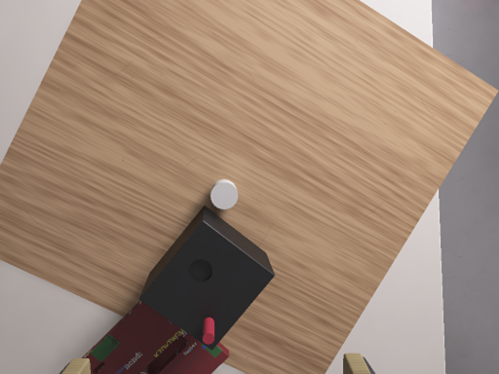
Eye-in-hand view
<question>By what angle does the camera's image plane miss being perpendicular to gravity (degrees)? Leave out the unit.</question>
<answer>11</answer>
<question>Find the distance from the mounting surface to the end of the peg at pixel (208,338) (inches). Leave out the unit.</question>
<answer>1.0</answer>
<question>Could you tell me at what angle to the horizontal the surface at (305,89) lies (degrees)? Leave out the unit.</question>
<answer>0</answer>
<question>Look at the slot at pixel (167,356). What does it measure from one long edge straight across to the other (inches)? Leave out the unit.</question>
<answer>0.5</answer>
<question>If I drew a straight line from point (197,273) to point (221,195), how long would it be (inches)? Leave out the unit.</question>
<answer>2.9</answer>
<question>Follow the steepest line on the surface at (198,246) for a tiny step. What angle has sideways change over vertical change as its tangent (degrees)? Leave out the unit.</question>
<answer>90</answer>
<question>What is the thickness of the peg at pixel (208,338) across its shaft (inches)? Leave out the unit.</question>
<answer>0.4</answer>
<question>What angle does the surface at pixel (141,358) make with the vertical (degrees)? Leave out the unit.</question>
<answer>90</answer>
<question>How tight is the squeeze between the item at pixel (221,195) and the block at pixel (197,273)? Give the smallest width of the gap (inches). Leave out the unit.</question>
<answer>0.4</answer>
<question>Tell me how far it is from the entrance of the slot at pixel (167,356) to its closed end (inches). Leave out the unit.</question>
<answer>0.4</answer>
